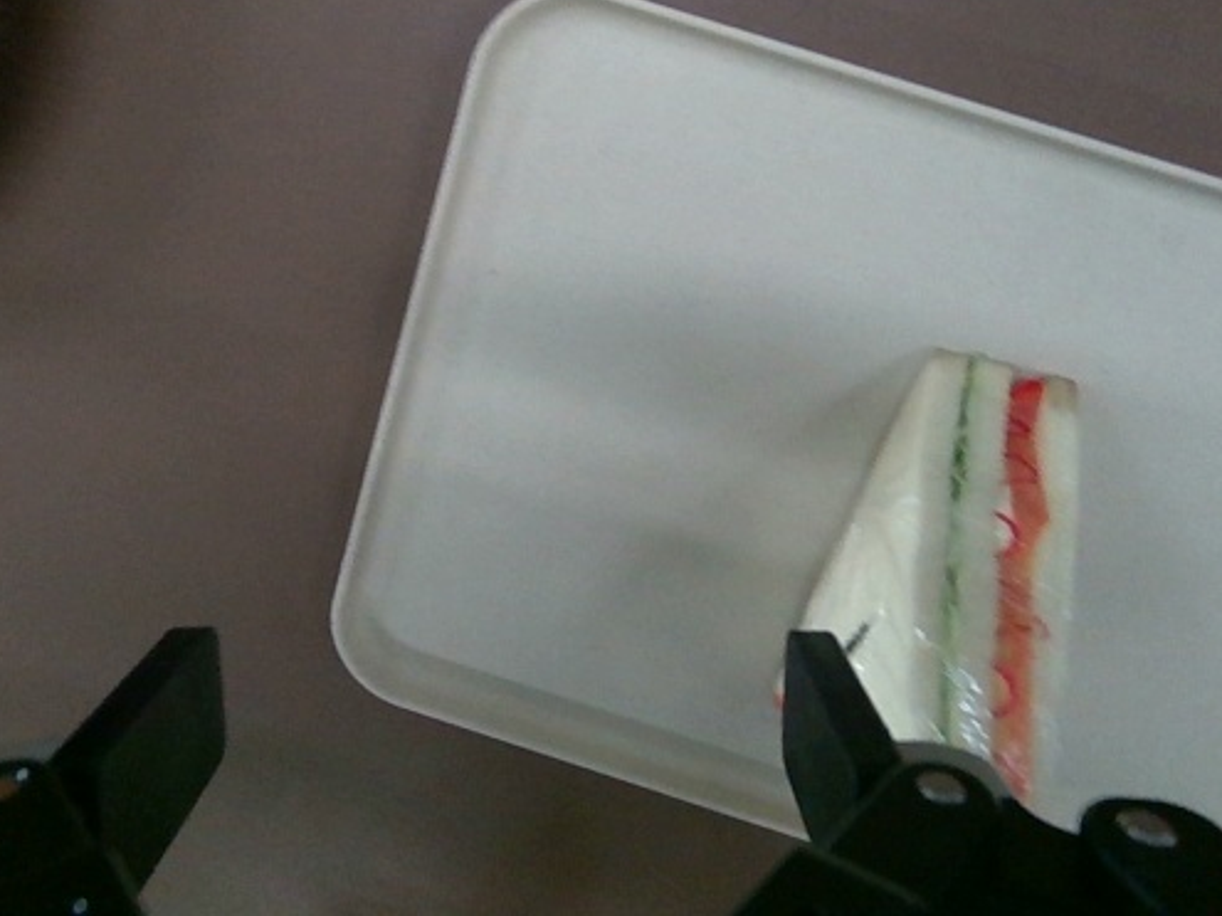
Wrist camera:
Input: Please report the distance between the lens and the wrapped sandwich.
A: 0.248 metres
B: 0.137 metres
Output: A
